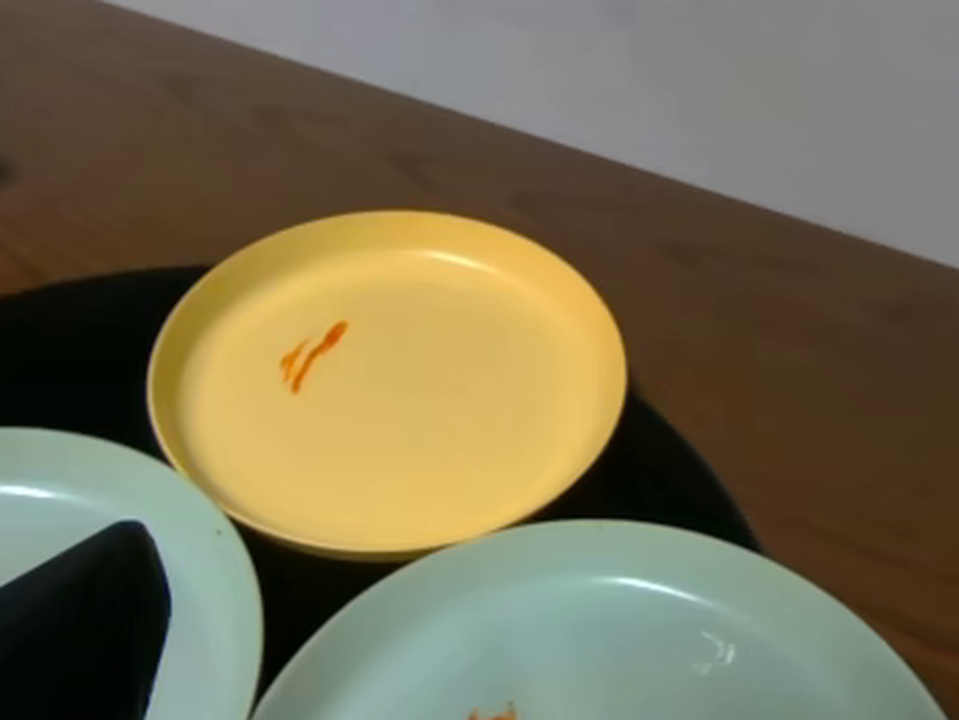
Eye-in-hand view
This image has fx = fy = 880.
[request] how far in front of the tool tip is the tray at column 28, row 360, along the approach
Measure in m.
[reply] about 0.226 m
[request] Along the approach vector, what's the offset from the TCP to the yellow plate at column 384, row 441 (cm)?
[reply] about 20.1 cm
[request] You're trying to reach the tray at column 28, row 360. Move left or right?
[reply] left
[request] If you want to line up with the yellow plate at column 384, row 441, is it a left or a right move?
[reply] left
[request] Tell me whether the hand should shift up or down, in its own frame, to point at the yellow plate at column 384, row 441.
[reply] down
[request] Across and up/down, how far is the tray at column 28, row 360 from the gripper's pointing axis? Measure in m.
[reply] 0.218 m left / 0.110 m down
